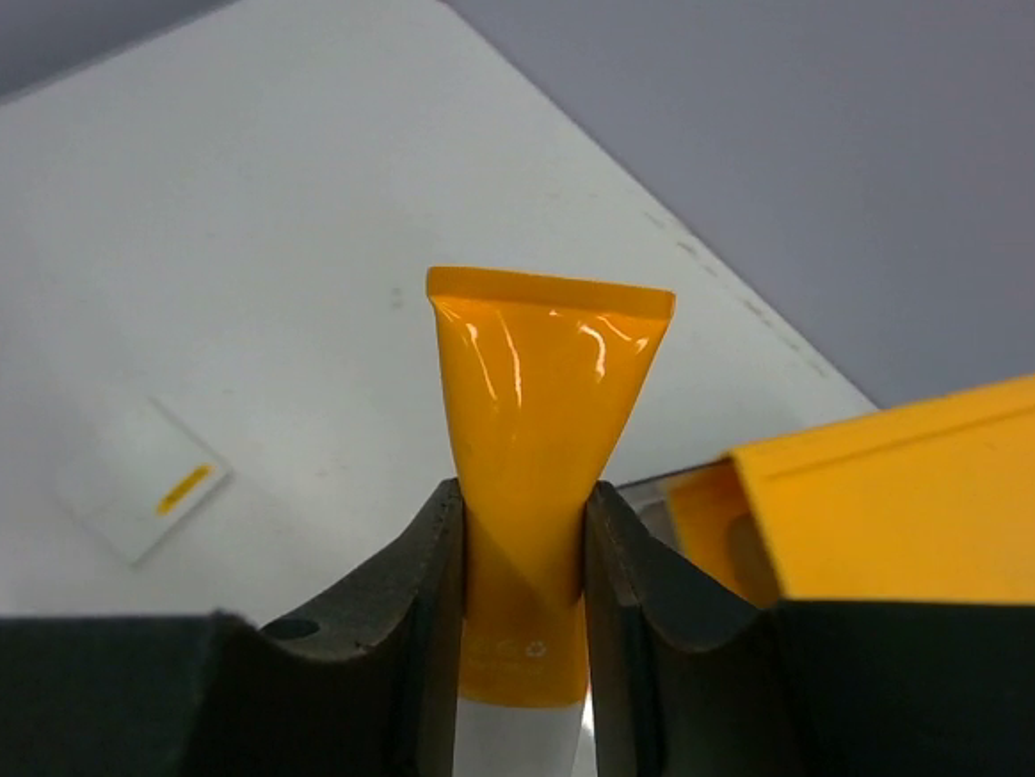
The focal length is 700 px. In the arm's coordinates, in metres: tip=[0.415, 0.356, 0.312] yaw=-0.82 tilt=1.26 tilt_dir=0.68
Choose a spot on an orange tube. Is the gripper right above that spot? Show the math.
Orange tube: at (543, 354)
Where the gripper would land: (520, 495)
Offset right in the image ≈ -0.005 m (as if seen from straight overhead; perspective puts the point's pixel right of the landing spot)
Offset up in the image ≈ 0.014 m
Image right, in the arm's axes = (cos(yaw), sin(yaw)) = (cos(-0.82), sin(-0.82)) = (0.682, -0.731)
Image up, in the arm's axes = (-sin(yaw), cos(yaw)) = (0.731, 0.682)
Move = offset right · image right + offset up · image up = -0.005 · (0.682, -0.731) + 0.014 · (0.731, 0.682) = (0.007, 0.013) m
Goal = tip + move = (0.415, 0.356) + (0.007, 0.013) = (0.422, 0.369) m
Distance to move = √(0.007² + 0.013²) = 0.015 m
Lined up (within 0.02 m)? 0.015 < 0.02, so yes
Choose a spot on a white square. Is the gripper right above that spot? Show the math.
White square: at (148, 473)
Where the gripper would land: (520, 495)
Offset right in the image ≈ -0.167 m
Offset up in the image ≈ 0.086 m
Image right, in the arm's axes = (cos(yaw), sin(yaw)) = (cos(-0.82), sin(-0.82)) = (0.682, -0.731)
Image up, in the arm's axes = (-sin(yaw), cos(yaw)) = (0.731, 0.682)
Move = offset right · image right + offset up · image up = -0.167 · (0.682, -0.731) + 0.086 · (0.731, 0.682) = (-0.051, 0.181) m
Goal = tip + move = (0.415, 0.356) + (-0.051, 0.181) = (0.364, 0.537) m
Distance to move = √((-0.051)² + 0.181²) = 0.188 m
Lined up (within 0.02 m)? 0.188 ≥ 0.02, so no
